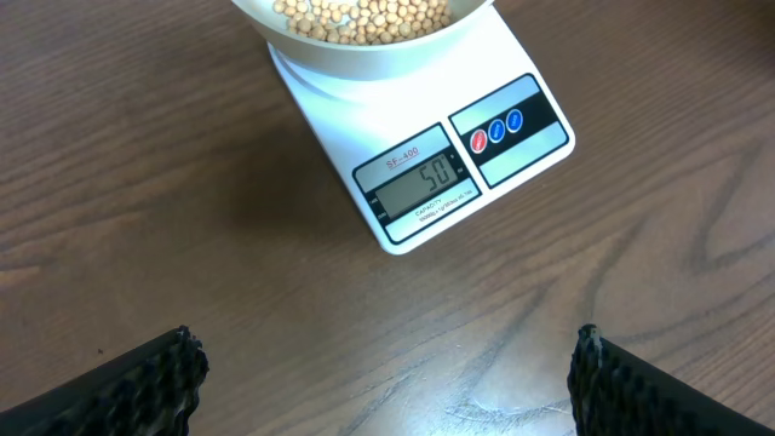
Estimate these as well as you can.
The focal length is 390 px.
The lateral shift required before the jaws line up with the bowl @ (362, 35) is 17 mm left.
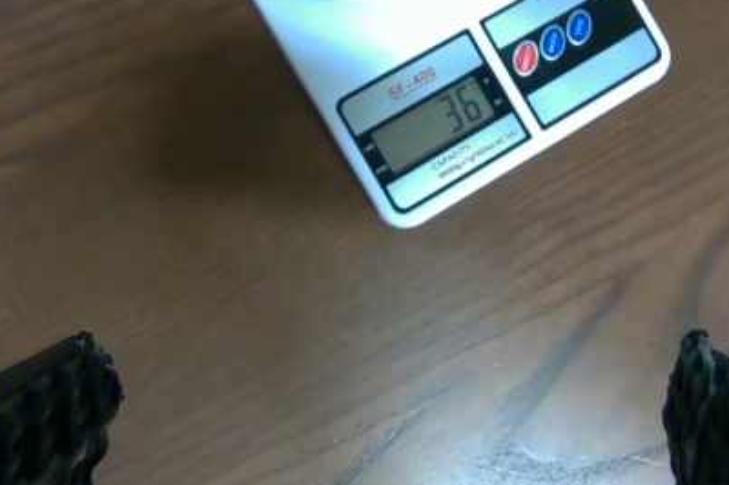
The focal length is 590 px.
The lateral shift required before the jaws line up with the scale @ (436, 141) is 17 mm right.
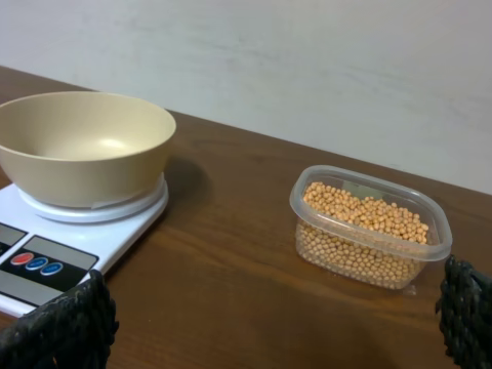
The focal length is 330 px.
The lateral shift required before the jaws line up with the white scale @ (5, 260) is 217 mm left.
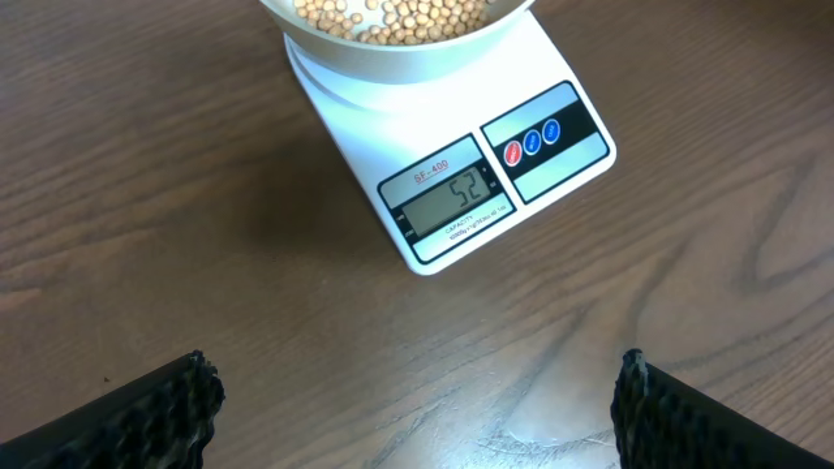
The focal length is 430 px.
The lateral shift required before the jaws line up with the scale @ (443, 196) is 14 mm right.
